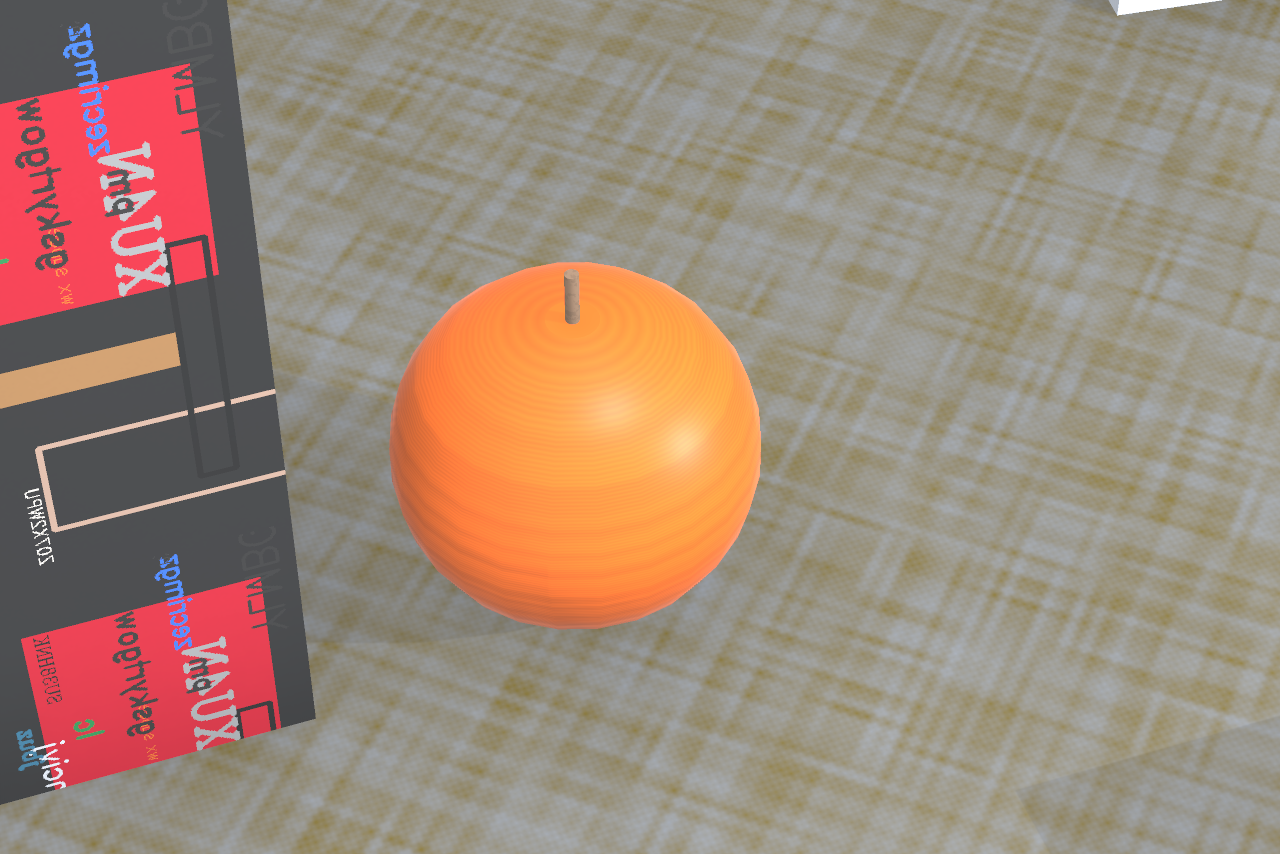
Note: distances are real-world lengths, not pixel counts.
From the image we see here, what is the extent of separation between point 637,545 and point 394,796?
0.060 meters

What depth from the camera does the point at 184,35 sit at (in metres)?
0.400

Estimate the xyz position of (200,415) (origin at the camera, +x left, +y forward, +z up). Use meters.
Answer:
(0.067, 0.448, 0.002)

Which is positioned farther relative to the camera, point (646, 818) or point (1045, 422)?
point (1045, 422)

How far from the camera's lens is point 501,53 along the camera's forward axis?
64.0 cm

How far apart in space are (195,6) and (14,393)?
2.78 inches

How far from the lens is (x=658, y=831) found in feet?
1.607

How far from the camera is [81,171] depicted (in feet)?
1.343

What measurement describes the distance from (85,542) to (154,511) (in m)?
0.012

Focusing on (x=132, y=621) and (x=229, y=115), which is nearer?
(x=229, y=115)

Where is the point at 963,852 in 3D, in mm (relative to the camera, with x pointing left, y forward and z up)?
(-54, 487, -71)

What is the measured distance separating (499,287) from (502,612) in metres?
0.056

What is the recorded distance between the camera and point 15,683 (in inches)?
18.67

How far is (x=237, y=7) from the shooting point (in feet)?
2.137

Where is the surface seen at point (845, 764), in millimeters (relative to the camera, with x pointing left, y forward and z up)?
(-35, 500, -57)

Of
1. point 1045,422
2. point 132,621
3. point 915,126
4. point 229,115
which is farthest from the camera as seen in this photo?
point 915,126

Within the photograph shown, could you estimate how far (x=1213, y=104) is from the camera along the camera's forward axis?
2.056 feet

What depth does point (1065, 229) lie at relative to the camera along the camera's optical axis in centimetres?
59.8

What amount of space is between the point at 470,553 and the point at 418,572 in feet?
0.136

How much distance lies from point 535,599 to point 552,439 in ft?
0.100

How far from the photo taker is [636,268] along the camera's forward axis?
0.590 meters

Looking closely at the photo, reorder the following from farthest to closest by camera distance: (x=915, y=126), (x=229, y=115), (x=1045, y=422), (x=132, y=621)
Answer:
(x=915, y=126) > (x=1045, y=422) > (x=132, y=621) > (x=229, y=115)
